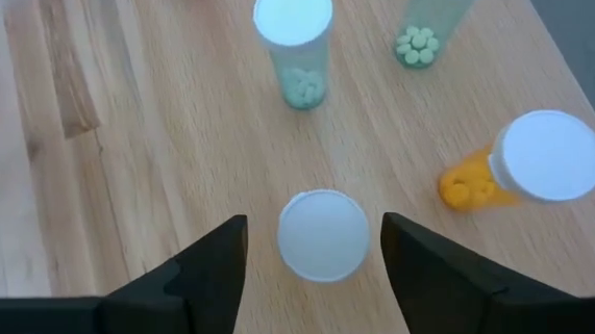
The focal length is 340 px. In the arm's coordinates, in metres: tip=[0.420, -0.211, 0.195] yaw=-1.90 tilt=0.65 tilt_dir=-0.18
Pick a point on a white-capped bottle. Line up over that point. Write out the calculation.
White-capped bottle: at (323, 235)
Going straight down, the gripper lands at: (317, 228)
Gap right in the picture ≈ 0.002 m
Gap up in the picture ≈ -0.003 m
Picture right, in the arm's axes = (cos(yaw), sin(yaw)) = (cos(-1.90), sin(-1.90)) = (-0.323, -0.946)
Picture up, in the arm's axes = (-sin(yaw), cos(yaw)) = (0.946, -0.323)
Move = gap right × picture right + gap up × picture up = 0.002 × (-0.323, -0.946) + (-0.003) × (0.946, -0.323) = (-0.003, -0.001) m
Goal = tip + move = (0.420, -0.211) + (-0.003, -0.001) = (0.417, -0.212) m
Distance to move = √((-0.003)² + (-0.001)²) = 0.003 m
Lined up already (within 0.02 m)? 0.003 < 0.02, so yes
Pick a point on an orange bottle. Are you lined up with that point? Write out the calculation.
Orange bottle: at (530, 167)
Going straight down, the gripper lands at: (317, 228)
Gap right in the picture ≈ 0.061 m
Gap up in the picture ≈ 0.014 m
Picture right, in the arm's axes = (cos(yaw), sin(yaw)) = (cos(-1.90), sin(-1.90)) = (-0.323, -0.946)
Picture up, in the arm's axes = (-sin(yaw), cos(yaw)) = (0.946, -0.323)
Move = gap right × picture right + gap up × picture up = 0.061 × (-0.323, -0.946) + 0.014 × (0.946, -0.323) = (-0.006, -0.062) m
Goal = tip + move = (0.420, -0.211) + (-0.006, -0.062) = (0.414, -0.273) m
Distance to move = √((-0.006)² + (-0.062)²) = 0.062 m
Lined up (within 0.02 m)? 0.062 ≥ 0.02, so no
